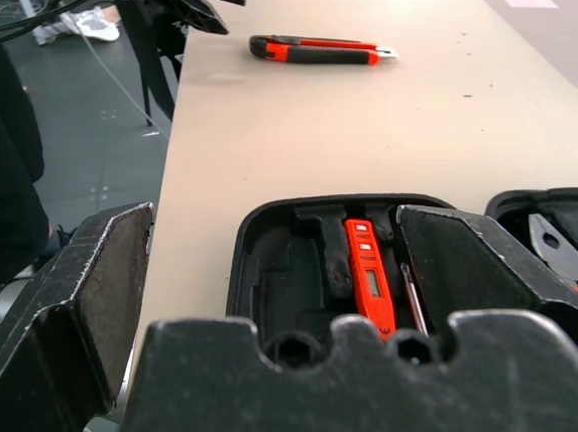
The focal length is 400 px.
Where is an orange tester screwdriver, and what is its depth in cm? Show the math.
Position in the image: (374, 304)
Edges: (353, 282), (386, 276)
Span in the image = √((386 − 353)² + (282 − 276)²) = 34 px
True span ≈ 1.9 cm
Distance = focal length × true span ÷ span in the image = 400 × 1.9 ÷ 34 = 22.4 cm
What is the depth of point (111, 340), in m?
0.068
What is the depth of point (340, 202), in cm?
25.2
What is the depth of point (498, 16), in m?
0.496
